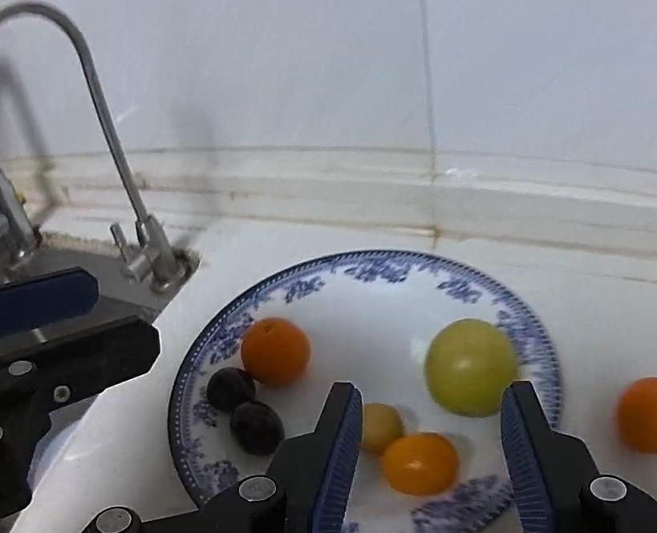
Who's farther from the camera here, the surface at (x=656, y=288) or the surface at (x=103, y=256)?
The surface at (x=103, y=256).

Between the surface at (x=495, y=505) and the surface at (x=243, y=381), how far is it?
5.6 in.

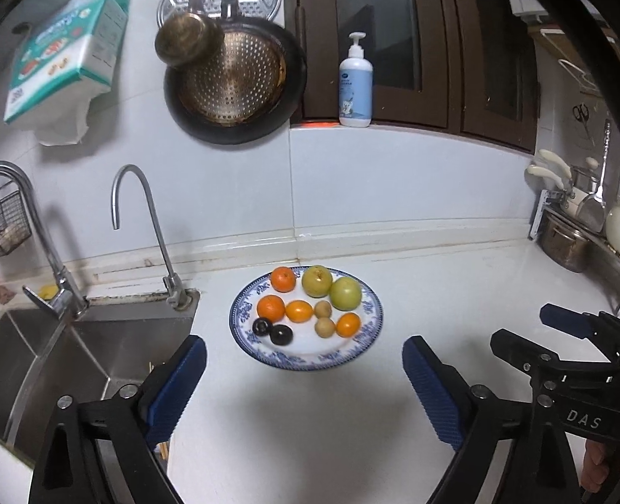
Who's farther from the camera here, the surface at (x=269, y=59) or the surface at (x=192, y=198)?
The surface at (x=192, y=198).

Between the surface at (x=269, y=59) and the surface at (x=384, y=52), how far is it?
10.7 in.

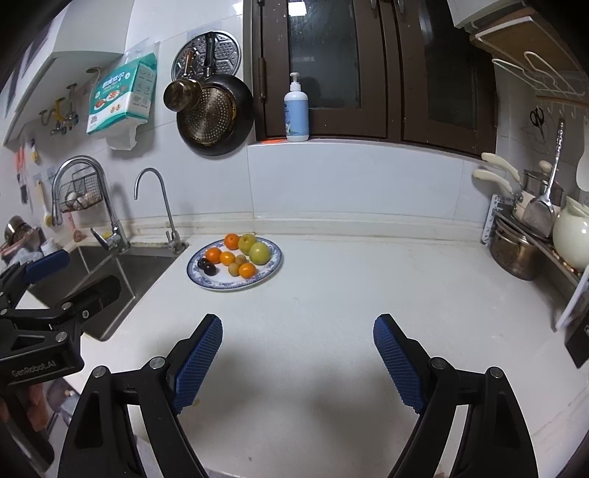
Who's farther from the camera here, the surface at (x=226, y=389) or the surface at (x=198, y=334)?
The surface at (x=226, y=389).

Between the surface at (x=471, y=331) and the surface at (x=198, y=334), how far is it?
15.6 in.

